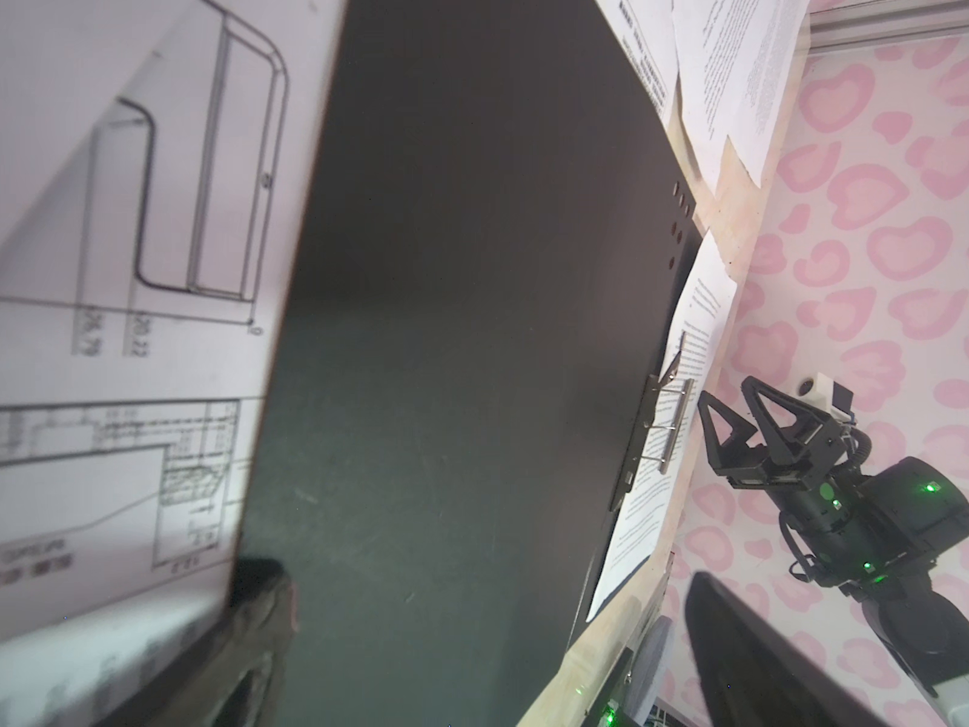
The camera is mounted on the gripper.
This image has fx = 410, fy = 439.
gripper-frame offset to the drawing sheet at (x=94, y=359) ... Left: 58 mm; up: 61 mm; back: 6 mm
